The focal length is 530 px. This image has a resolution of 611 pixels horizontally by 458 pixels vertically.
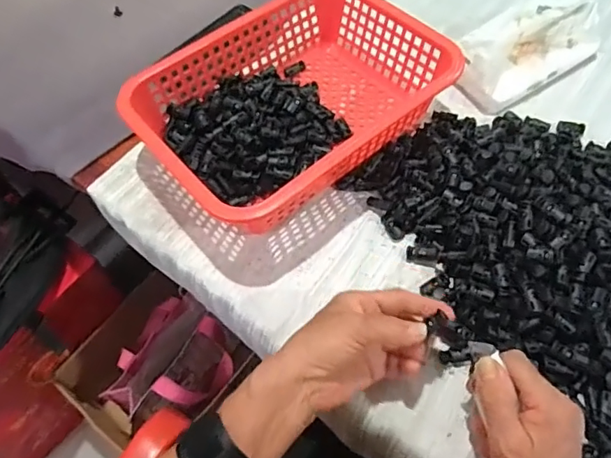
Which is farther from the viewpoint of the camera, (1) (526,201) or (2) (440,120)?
(2) (440,120)

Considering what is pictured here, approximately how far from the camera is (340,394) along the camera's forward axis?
1.255 ft

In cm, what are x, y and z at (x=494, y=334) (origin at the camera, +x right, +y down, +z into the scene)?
(15.0, 8.4, 42.4)

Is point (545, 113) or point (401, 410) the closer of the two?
point (401, 410)

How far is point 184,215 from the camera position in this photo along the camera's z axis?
52.1 cm

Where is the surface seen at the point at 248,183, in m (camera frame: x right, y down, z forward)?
(-0.055, -0.044, 0.513)

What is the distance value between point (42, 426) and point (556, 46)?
0.89 meters

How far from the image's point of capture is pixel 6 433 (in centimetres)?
77.3

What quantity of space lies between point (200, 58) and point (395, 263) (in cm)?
28.6

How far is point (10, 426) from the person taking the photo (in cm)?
77.5

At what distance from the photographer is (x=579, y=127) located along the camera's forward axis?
543mm

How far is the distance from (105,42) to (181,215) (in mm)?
269

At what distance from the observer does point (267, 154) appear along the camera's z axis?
520 mm

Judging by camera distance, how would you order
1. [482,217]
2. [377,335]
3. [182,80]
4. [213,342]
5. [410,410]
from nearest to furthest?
[377,335] < [410,410] < [482,217] < [182,80] < [213,342]

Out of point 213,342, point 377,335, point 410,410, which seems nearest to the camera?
point 377,335

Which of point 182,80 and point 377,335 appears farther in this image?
point 182,80

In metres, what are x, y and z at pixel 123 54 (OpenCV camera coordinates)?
(-0.220, -0.211, 0.630)

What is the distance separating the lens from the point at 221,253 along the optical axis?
0.50 m

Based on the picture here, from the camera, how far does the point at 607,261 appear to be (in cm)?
42.2

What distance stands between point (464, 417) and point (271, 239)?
0.22 metres

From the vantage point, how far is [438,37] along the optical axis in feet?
1.70

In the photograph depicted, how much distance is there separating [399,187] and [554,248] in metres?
0.15

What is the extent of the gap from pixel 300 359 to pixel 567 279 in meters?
0.22
